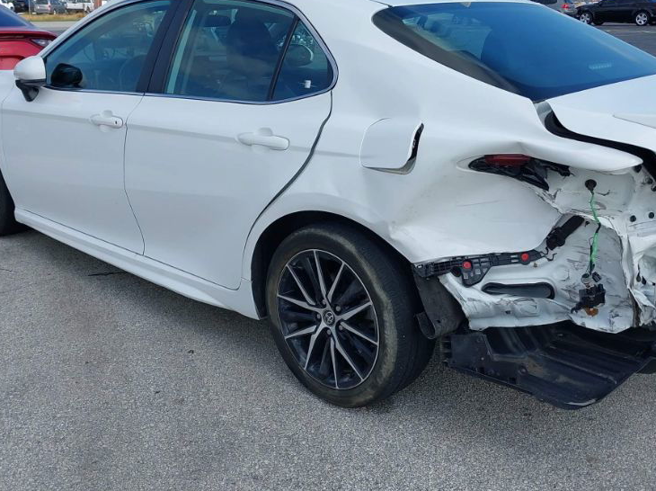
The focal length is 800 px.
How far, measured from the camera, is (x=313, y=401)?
341cm

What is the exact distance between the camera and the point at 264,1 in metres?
3.48

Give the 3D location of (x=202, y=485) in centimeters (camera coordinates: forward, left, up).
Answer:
(285, 44, -84)

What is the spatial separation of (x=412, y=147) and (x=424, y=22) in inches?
27.7

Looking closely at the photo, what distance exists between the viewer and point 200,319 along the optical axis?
4.24 m

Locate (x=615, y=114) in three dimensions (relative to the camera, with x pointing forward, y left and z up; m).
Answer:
(2.59, -0.94, 0.43)

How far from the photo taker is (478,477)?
2855 mm

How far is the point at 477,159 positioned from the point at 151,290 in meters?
2.51

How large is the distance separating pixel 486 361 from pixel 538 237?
1.62 feet

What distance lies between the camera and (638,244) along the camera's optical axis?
2.49 m

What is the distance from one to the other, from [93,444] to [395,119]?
1678 millimetres

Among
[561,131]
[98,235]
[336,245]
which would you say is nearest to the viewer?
[561,131]

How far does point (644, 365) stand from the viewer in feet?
9.06

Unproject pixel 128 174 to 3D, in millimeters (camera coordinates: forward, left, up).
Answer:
(3877, 949, 342)

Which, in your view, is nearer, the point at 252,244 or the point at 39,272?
the point at 252,244

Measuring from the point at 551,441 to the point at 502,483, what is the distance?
35cm

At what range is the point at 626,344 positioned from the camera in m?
2.84

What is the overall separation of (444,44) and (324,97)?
500 millimetres

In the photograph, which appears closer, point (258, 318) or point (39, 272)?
point (258, 318)

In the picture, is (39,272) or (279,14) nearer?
(279,14)

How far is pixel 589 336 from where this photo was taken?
2.88 m

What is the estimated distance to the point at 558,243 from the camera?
2.64 meters

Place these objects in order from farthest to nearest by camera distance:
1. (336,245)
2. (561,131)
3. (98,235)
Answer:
1. (98,235)
2. (336,245)
3. (561,131)
